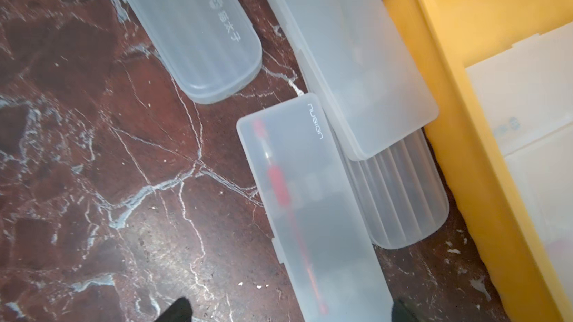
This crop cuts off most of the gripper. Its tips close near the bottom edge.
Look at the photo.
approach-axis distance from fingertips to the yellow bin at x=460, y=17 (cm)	20.2
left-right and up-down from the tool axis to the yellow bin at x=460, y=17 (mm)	161 right, 117 up
